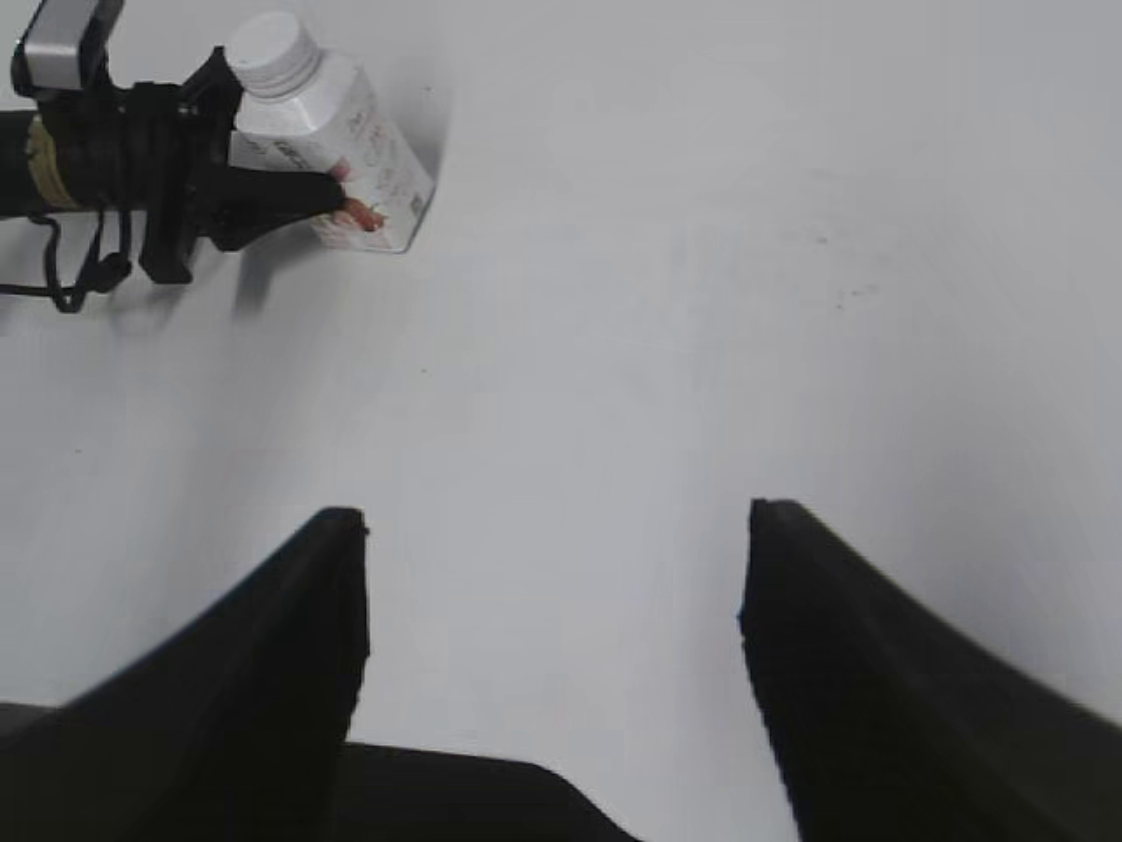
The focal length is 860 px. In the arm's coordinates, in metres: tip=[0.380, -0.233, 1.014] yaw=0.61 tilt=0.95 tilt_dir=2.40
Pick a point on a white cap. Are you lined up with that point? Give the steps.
White cap: at (274, 53)
Spot straight below the gripper: (735, 741)
Offset right in the picture ~ -0.166 m
Offset up in the picture ~ 0.292 m
Picture right, in the arm's axes = (cos(yaw), sin(yaw)) = (cos(0.61), sin(0.61)) = (0.820, 0.573)
Picture up, in the arm's axes = (-sin(yaw), cos(yaw)) = (-0.573, 0.820)
Move = offset right * picture right + offset up * picture up = -0.166 * (0.820, 0.573) + 0.292 * (-0.573, 0.820) = (-0.303, 0.144) m
Goal = tip + move = (0.380, -0.233) + (-0.303, 0.144) = (0.077, -0.089) m
Length of the move = sqrt((-0.303)**2 + 0.144**2) = 0.335 m
Lined up (within 0.02 m)? 0.335 >= 0.02, so no
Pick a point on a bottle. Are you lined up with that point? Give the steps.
Bottle: at (309, 114)
Spot straight below the gripper: (735, 741)
Offset right in the picture ~ -0.166 m
Offset up in the picture ~ 0.286 m
Picture right, in the arm's axes = (cos(yaw), sin(yaw)) = (cos(0.61), sin(0.61)) = (0.820, 0.573)
Picture up, in the arm's axes = (-sin(yaw), cos(yaw)) = (-0.573, 0.820)
Move = offset right * picture right + offset up * picture up = -0.166 * (0.820, 0.573) + 0.286 * (-0.573, 0.820) = (-0.300, 0.139) m
Goal = tip + move = (0.380, -0.233) + (-0.300, 0.139) = (0.080, -0.094) m
Length of the move = sqrt((-0.300)**2 + 0.139**2) = 0.331 m
Lined up (within 0.02 m)? 0.331 >= 0.02, so no
